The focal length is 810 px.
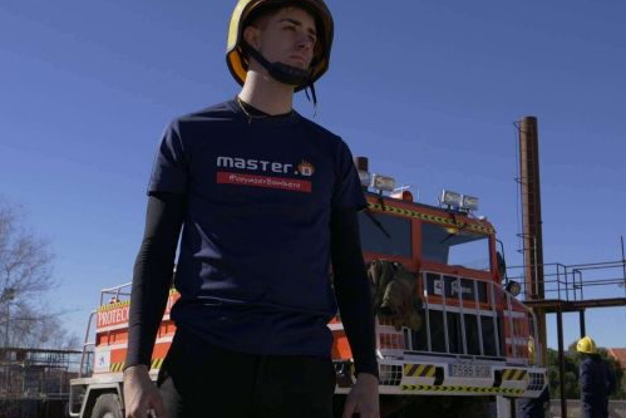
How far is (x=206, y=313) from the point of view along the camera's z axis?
7.05 ft

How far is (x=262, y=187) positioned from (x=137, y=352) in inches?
22.0

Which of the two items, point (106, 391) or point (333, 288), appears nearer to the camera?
point (333, 288)

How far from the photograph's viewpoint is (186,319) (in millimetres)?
2181

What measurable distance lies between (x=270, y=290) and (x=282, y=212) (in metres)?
0.24

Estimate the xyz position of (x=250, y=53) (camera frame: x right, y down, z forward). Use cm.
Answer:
(-19, -48, 250)

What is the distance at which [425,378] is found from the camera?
810cm

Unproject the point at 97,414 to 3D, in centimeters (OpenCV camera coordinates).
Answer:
(-278, 265, 1048)

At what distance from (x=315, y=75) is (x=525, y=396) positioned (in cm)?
749

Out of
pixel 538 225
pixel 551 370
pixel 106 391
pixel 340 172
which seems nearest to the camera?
pixel 340 172

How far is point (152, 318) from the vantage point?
2194mm

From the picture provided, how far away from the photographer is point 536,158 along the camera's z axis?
73.2 ft

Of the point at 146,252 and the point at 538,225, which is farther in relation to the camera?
the point at 538,225

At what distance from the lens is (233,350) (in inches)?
82.2

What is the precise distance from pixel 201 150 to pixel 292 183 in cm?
28

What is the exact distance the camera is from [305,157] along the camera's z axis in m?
2.38

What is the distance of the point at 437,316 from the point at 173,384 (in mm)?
7197

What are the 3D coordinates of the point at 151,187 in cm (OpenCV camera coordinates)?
(-46, -6, 230)

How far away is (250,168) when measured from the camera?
2.28 meters

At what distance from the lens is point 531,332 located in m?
10.1

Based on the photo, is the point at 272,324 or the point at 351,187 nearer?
the point at 272,324

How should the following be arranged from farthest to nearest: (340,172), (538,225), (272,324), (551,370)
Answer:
(551,370)
(538,225)
(340,172)
(272,324)

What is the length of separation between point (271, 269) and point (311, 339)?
0.22 meters
